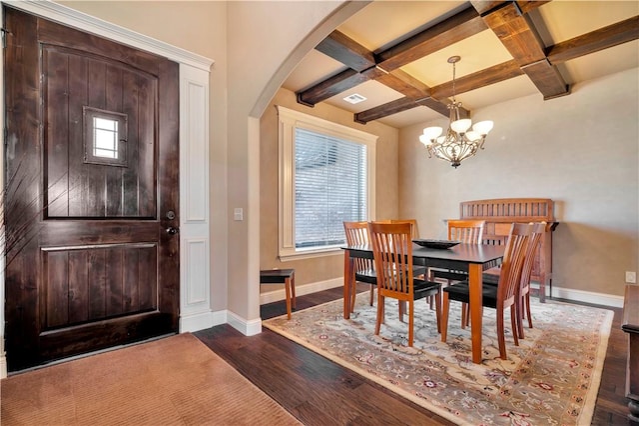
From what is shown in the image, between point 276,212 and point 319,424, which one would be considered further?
point 276,212

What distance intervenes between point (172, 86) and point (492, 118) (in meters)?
4.36

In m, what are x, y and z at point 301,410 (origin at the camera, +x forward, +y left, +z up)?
(1.64, 0.10, -1.08)

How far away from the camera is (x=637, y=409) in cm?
148

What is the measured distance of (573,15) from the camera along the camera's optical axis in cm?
247

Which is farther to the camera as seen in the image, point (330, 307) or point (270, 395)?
point (330, 307)

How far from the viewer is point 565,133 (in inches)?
153

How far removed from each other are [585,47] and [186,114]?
3686 mm

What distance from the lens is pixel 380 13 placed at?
2.45 m

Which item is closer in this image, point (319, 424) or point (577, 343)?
point (319, 424)

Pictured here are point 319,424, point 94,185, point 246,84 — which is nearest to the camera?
point 319,424

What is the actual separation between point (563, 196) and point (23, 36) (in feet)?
18.4

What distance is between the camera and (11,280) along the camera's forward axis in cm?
200

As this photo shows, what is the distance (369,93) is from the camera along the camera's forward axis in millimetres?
4016

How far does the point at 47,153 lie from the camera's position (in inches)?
83.5

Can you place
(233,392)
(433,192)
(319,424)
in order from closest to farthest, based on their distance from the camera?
(319,424) → (233,392) → (433,192)

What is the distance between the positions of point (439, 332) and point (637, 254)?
2.76 metres

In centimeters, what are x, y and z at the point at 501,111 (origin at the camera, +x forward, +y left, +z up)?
(442, -269, 150)

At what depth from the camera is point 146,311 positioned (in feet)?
8.37

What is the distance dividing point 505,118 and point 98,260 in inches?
205

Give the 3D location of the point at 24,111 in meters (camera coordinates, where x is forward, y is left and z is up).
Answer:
(2.03, 2.01, 0.69)

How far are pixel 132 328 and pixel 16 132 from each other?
64.4 inches

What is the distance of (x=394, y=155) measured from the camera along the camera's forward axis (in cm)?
556
